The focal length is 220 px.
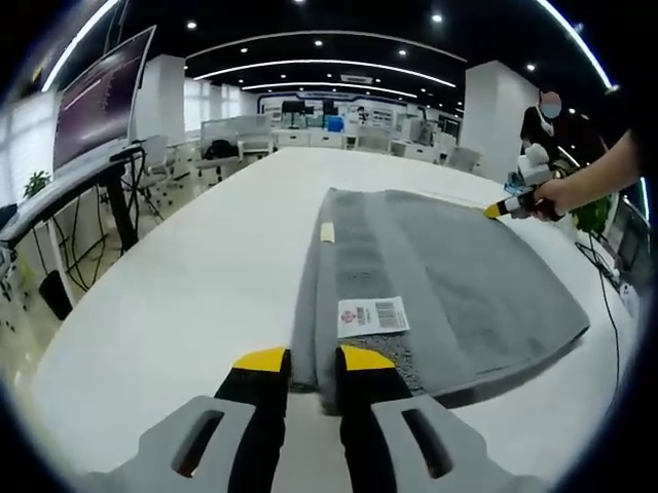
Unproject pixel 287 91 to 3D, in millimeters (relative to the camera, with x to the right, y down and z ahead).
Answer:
(-981, -4459, 4931)

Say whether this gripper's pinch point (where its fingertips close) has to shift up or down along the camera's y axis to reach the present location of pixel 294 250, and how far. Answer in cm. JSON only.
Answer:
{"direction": "up", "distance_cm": 5.0}

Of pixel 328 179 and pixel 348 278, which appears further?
pixel 328 179

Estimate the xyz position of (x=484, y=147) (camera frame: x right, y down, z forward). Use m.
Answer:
(2.580, -1.624, 2.450)

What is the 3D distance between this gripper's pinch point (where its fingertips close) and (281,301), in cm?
5.0

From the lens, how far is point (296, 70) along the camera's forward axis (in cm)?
437.5

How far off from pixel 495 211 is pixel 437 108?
6.818m

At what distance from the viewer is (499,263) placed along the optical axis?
221mm

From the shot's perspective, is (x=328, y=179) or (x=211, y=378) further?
(x=328, y=179)

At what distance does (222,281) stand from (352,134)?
9.588ft

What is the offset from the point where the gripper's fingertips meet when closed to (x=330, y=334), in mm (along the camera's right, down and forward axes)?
(8, 4, 9)

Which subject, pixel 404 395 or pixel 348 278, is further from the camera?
pixel 348 278

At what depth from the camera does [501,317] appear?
0.477 feet

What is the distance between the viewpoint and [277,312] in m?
0.154

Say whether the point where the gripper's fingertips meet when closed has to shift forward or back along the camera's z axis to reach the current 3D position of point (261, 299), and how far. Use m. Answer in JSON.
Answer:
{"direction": "forward", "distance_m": 0.039}

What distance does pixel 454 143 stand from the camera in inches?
104.22

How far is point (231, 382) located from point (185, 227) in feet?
0.826

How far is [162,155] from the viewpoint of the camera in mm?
2176

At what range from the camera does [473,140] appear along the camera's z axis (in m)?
2.722

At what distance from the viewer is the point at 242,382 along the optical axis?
72 mm

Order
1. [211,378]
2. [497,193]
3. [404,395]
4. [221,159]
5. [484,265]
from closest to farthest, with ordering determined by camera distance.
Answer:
[404,395]
[211,378]
[484,265]
[497,193]
[221,159]

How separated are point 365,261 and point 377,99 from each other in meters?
6.559

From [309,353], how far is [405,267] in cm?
12.5

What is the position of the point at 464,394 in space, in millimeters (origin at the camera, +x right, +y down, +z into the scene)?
(90, 92, 93)

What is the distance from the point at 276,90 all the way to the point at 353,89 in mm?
2179

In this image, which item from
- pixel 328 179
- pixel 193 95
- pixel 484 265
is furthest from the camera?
pixel 193 95

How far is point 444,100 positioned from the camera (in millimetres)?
4490
